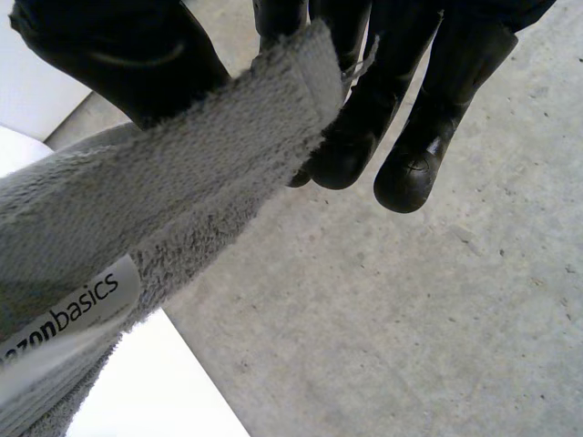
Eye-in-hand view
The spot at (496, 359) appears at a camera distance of 0.63 m.
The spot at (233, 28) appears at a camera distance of 0.87 m.
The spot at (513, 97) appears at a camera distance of 0.69 m.
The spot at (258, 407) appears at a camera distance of 0.71 m.
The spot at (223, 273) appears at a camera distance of 0.78 m.
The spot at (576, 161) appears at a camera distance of 0.65 m.
